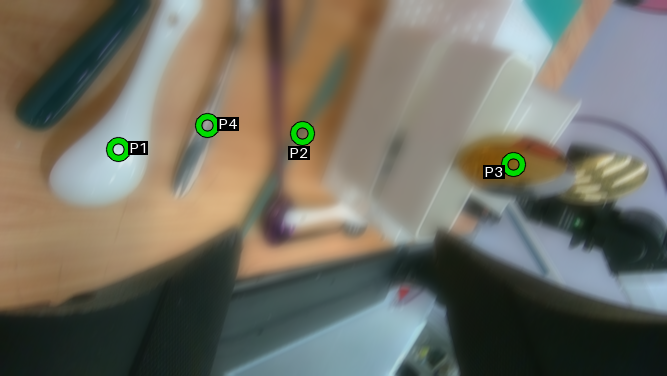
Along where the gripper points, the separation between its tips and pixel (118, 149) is 5.3 cm.
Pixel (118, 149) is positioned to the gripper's left.
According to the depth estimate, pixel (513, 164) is 17.9 cm from the camera.
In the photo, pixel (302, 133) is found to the left of the gripper.
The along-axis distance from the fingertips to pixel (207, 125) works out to 9.6 cm.
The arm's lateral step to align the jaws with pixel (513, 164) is 9.3 cm right.
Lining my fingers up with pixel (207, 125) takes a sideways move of 8.7 cm left.
